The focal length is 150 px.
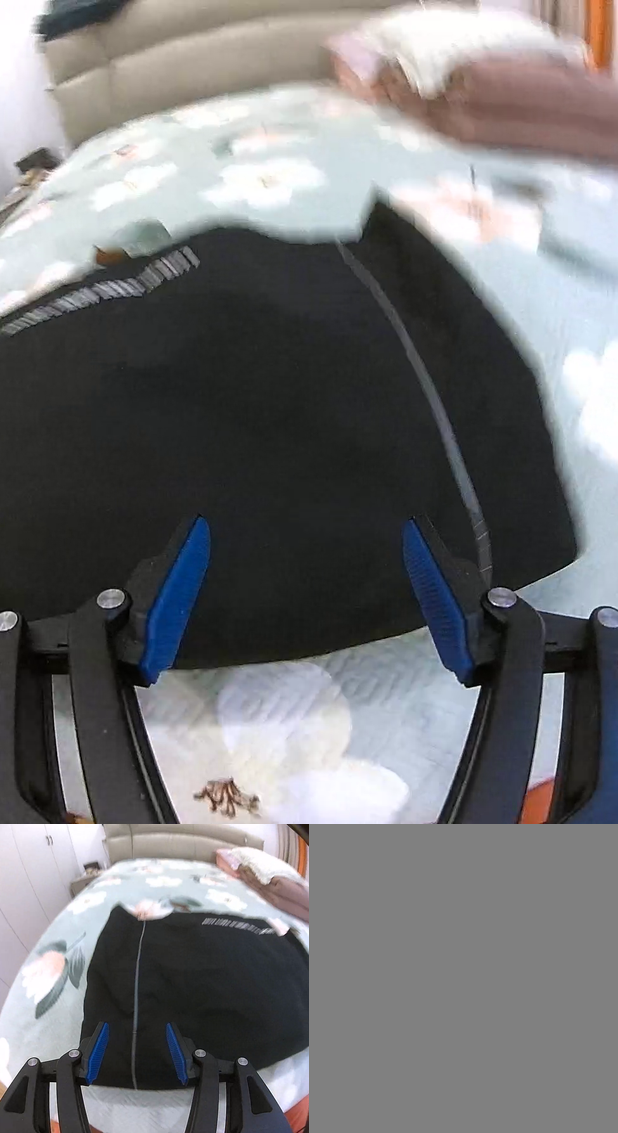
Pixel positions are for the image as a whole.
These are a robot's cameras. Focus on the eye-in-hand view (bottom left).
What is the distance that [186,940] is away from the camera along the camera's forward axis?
0.203 meters

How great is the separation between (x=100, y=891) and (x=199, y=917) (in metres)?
0.602

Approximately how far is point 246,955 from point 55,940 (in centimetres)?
49.3

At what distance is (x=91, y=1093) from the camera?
150mm

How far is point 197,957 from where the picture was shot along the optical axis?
18.1 cm

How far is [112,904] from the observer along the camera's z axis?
1.591 feet

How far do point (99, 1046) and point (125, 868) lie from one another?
1329mm

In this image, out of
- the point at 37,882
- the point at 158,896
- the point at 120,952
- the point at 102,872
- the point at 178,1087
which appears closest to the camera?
the point at 178,1087

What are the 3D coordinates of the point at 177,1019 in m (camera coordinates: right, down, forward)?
(0.024, 0.042, 0.150)

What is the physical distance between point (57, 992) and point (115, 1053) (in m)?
0.212

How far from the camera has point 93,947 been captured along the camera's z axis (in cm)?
33.8

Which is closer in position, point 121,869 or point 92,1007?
point 92,1007

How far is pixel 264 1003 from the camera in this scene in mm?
138

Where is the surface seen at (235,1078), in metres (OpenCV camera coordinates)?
(0.045, 0.052, 0.056)

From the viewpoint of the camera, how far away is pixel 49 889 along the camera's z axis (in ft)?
3.176

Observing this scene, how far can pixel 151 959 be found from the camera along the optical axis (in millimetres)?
194

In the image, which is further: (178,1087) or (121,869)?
(121,869)

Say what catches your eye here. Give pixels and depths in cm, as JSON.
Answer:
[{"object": "floral bedspread", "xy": [51, 971], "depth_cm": 29.8}, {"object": "black garment", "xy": [189, 990], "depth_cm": 16.0}]
